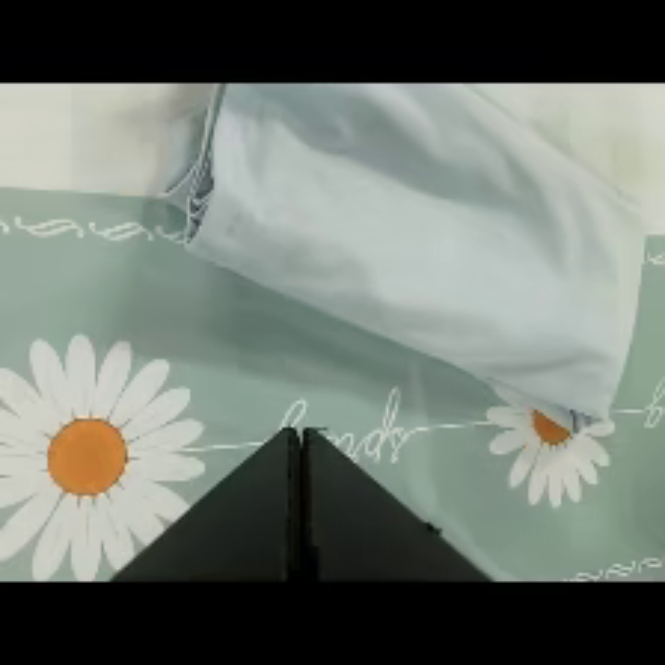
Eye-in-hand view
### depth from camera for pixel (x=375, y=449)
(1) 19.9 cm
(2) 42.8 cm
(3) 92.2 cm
2

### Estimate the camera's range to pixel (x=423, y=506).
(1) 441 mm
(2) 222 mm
1

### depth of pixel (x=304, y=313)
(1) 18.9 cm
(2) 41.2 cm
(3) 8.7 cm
2

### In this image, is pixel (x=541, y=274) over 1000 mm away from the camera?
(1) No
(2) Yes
1

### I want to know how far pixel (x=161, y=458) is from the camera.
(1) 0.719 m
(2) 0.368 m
2

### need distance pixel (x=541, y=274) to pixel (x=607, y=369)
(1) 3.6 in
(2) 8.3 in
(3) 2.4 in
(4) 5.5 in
1

